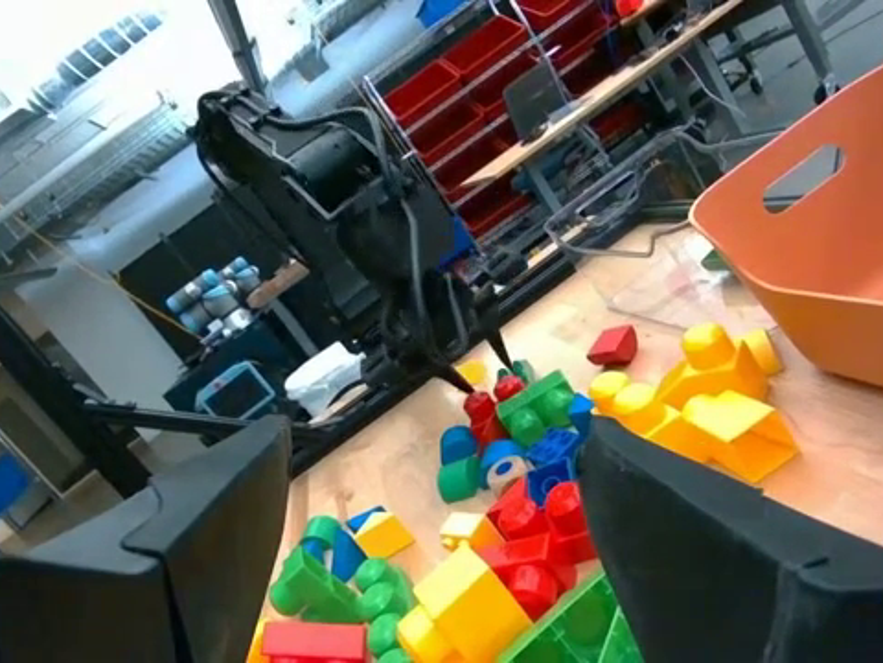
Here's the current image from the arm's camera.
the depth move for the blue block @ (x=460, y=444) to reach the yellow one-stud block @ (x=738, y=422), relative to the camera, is closer
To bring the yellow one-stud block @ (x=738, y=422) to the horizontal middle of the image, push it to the left.
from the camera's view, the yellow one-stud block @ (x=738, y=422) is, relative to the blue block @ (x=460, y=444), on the right.
